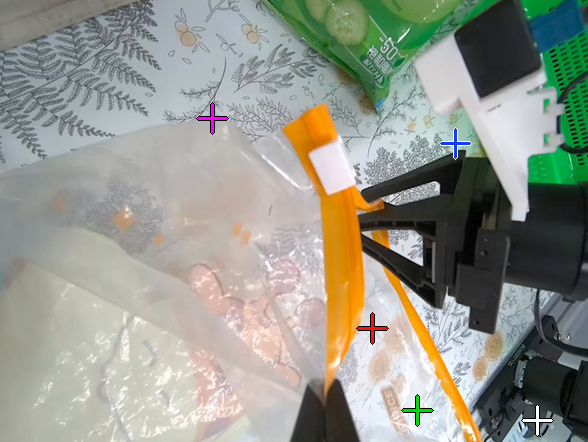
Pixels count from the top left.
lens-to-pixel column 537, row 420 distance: 40.8 centimetres
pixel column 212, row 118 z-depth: 27.7 centimetres
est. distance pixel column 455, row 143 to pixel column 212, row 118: 31.1 centimetres
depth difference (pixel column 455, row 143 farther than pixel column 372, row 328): 5.3 centimetres
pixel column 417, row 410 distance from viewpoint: 36.2 centimetres
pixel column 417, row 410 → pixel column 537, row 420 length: 20.7 centimetres
